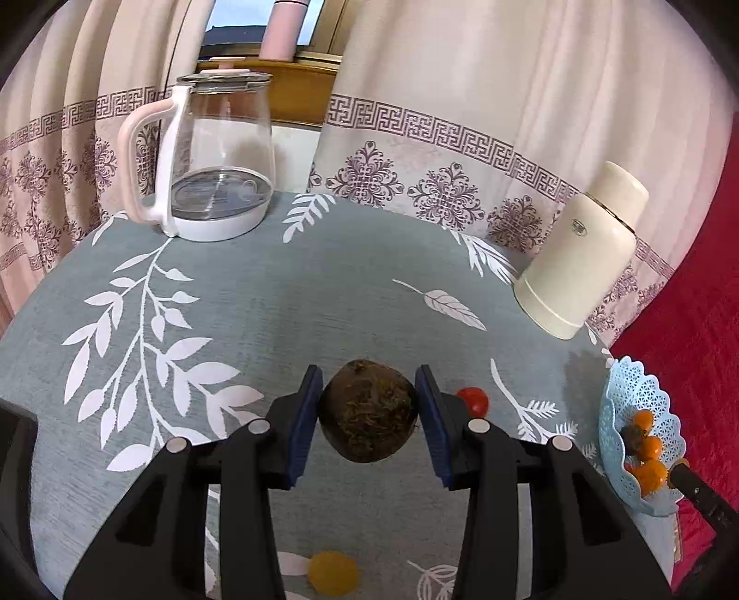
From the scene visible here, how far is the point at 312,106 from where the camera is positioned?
1.296ft

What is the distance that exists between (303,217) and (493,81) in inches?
15.22

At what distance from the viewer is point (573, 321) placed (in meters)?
0.31

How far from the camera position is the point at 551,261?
12.32 inches

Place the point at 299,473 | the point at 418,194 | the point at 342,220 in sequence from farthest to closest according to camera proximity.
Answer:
1. the point at 418,194
2. the point at 342,220
3. the point at 299,473

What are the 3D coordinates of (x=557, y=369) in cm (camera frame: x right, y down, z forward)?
(22.5, 7.9, 27.3)

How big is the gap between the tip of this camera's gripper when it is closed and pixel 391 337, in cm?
11.8

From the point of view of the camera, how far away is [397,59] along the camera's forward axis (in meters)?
0.31

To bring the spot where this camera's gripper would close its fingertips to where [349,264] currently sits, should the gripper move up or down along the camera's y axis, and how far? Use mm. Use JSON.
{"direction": "up", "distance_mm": 76}

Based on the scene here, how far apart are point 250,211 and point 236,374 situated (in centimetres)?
19.5

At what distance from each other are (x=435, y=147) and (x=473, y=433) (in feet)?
1.55

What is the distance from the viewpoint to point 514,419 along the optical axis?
209 mm

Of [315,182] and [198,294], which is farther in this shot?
[315,182]

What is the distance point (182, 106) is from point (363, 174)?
323 mm

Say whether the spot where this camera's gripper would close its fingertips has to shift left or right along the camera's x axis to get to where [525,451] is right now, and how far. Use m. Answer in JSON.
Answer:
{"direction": "right", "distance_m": 0.048}

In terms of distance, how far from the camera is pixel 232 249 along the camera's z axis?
0.28m

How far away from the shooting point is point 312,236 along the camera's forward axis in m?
0.33

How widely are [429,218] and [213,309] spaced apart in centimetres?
41.8

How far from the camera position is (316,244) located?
0.32 meters

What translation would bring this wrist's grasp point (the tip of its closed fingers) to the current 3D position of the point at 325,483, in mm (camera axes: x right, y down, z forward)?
(-24, 73, 12)

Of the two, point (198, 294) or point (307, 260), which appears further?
point (307, 260)

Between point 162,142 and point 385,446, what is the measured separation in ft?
1.05

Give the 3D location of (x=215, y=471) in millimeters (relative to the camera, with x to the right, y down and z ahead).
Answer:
(-43, 48, 62)

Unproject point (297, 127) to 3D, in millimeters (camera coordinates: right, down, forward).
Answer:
(-121, -307, 419)

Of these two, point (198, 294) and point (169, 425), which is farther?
point (198, 294)

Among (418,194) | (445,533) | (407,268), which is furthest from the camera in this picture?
(418,194)

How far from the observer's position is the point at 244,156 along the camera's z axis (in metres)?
0.27
